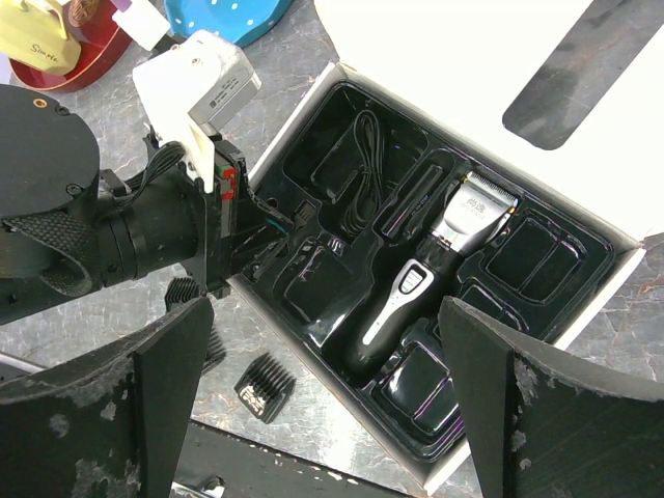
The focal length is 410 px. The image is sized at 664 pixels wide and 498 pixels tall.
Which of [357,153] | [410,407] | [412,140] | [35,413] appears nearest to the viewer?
[35,413]

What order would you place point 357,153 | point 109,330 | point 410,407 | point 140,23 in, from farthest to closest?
point 109,330 > point 357,153 > point 410,407 > point 140,23

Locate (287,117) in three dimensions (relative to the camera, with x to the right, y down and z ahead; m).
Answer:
(-0.045, -0.141, 0.431)

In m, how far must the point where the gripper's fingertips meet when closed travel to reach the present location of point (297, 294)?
0.201

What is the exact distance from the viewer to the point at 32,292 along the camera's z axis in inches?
7.59

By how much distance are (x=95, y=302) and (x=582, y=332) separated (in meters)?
0.524

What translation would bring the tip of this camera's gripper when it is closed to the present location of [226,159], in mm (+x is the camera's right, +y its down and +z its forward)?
(-56, -72, 79)

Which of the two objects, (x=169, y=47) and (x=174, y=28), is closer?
(x=169, y=47)

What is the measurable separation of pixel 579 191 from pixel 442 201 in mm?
89

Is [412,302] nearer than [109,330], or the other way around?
[412,302]

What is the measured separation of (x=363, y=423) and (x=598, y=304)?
0.173 meters

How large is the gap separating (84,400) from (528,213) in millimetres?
289

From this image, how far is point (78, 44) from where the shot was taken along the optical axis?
1.924 ft

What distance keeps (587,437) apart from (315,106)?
0.332 m

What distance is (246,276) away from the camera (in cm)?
35.7

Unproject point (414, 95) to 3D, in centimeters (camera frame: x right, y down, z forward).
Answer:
(6.5, -11.8, 31.1)

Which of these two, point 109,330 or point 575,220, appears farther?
point 109,330

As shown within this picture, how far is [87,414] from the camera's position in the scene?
0.074 metres

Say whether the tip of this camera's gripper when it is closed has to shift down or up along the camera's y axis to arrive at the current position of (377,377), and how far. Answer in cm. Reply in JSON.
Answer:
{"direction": "down", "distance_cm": 7.6}

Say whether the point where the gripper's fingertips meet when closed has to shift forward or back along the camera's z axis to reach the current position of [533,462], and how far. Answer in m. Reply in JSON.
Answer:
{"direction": "back", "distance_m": 0.066}

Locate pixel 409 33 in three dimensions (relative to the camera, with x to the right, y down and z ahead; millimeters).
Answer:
(63, -172, 320)

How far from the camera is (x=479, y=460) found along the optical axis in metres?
0.112

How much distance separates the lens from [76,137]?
0.153m

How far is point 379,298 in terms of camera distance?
0.313m

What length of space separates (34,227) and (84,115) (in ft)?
1.756

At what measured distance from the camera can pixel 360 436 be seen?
0.348 metres

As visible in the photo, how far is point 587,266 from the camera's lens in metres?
0.262
